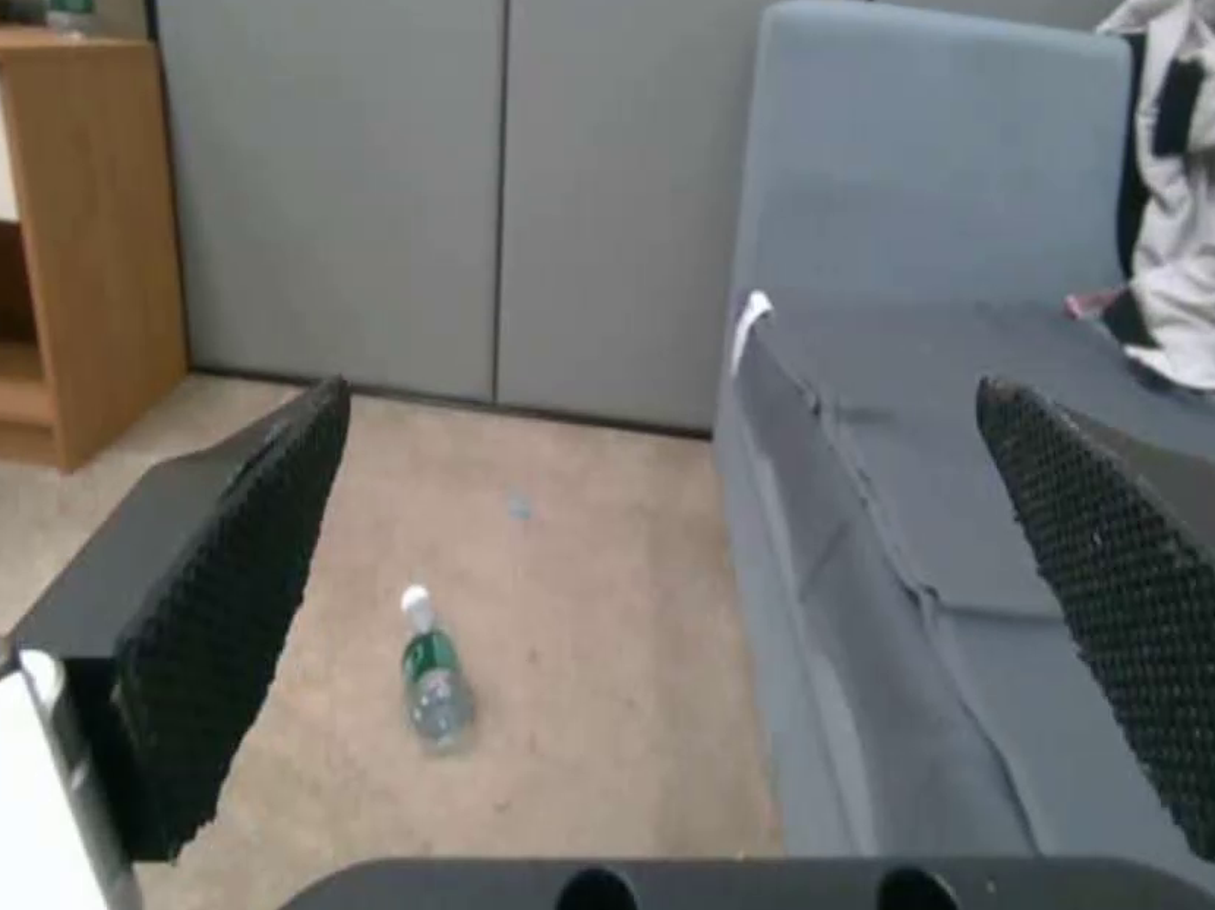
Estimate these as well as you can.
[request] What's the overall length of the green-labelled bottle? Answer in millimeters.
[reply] 178 mm
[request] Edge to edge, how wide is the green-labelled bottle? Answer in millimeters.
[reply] 62 mm
